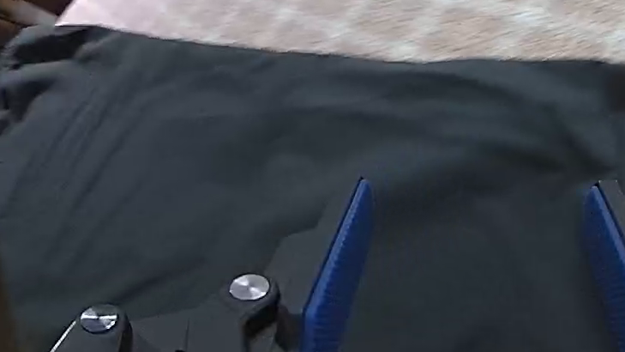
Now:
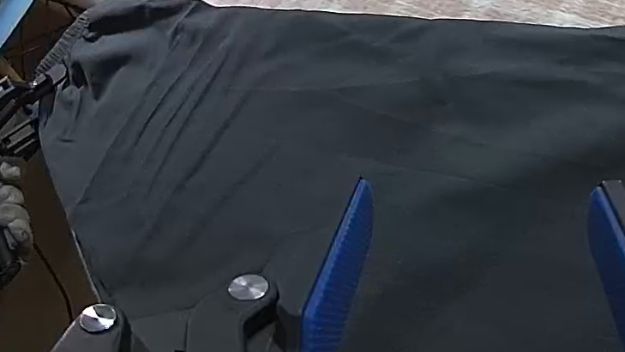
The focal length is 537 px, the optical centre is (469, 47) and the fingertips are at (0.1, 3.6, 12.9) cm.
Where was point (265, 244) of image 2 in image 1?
[136, 263]
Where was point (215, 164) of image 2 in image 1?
[103, 186]
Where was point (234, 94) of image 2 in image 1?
[123, 121]
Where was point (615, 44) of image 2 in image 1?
[442, 79]
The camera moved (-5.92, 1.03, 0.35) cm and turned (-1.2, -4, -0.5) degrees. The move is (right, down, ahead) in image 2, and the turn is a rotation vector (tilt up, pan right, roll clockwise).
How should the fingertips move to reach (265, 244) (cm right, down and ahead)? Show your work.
In image 1: (136, 263)
Lens distortion: too large to triangulate
Depth by eye ~ 22.7 cm
Right of the camera ~ -9.6 cm
Down from the camera ~ 9.3 cm
From the fingertips = (right, down, depth) - fingertips = (-9.6, 9.3, 22.7) - (0.1, 3.6, 12.9) = (-9.7, 5.7, 9.8) cm
Would closing now pinch that exact spot? no
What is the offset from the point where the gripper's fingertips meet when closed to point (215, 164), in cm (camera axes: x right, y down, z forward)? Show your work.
In image 1: (103, 186)
Lens distortion: too large to triangulate
Depth by eye ~ 26.8 cm
Right of the camera ~ -14.1 cm
Down from the camera ~ 6.5 cm
From the fingertips = (right, down, depth) - fingertips = (-14.1, 6.5, 26.8) - (0.1, 3.6, 12.9) = (-14.2, 2.9, 13.9) cm
Would closing now pinch that exact spot? no
